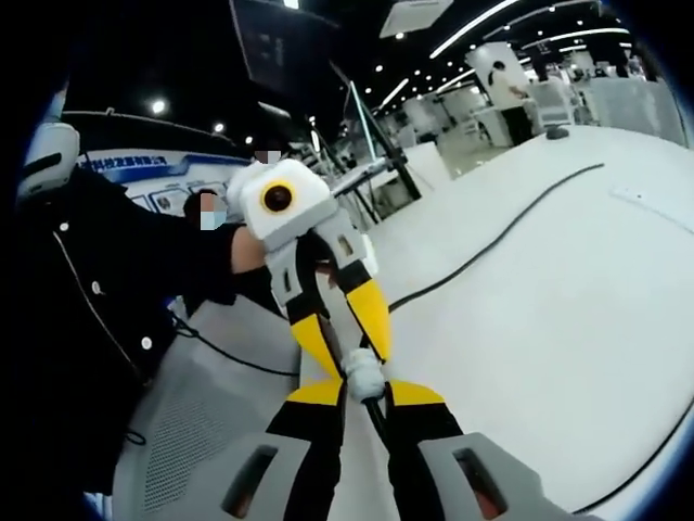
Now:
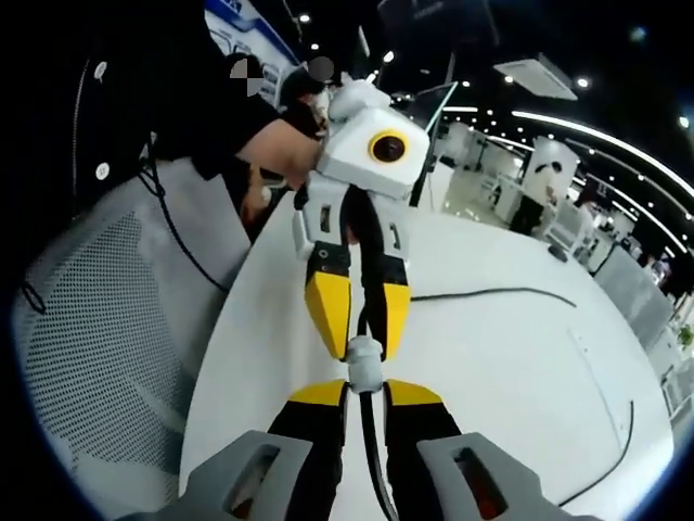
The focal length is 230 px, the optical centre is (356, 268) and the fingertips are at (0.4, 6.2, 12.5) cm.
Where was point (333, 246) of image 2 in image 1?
[297, 298]
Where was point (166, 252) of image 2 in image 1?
[237, 374]
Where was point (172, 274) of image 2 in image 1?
[249, 386]
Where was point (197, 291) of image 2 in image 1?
[276, 388]
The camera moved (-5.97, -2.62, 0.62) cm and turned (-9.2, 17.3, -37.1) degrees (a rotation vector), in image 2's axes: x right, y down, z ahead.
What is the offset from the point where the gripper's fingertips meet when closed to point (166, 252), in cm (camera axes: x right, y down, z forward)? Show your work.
Match in image 1: (237, 374)
Lens distortion: too large to triangulate
Depth by eye ~ 18.5 cm
Right of the camera ~ -20.5 cm
Down from the camera ~ -1.8 cm
Offset = (right, down, depth) - fingertips = (-20.5, -1.8, 18.5) - (0.4, 6.2, 12.5) = (-20.9, -8.0, 6.0) cm
Would closing now pinch that exact spot? no
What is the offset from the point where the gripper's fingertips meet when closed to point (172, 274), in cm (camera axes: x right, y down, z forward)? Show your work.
Match in image 1: (249, 386)
Lens distortion: significant, but it mostly cancels in the depth
Without the rotation = (249, 386) rotated by (9.2, -17.3, 37.1) degrees = (106, 240)
Shift in x = 106 - 172 = -66 px
Pixels from centre = 106 - 356 = -250 px
Depth = (focal length * move right - pixels from centre * move ahead) / shift = (230 * (-5.97) - (-250) * 0.62) / (-66) = (-1373.1 - (-155)) / (-66) = -1218.1 / (-66) = 18.5 cm
Right of the camera ~ -19.3 cm
Down from the camera ~ 0.6 cm
Offset = (right, down, depth) - fingertips = (-19.3, 0.6, 18.5) - (0.4, 6.2, 12.5) = (-19.7, -5.6, 6.0) cm
Would closing now pinch that exact spot? no
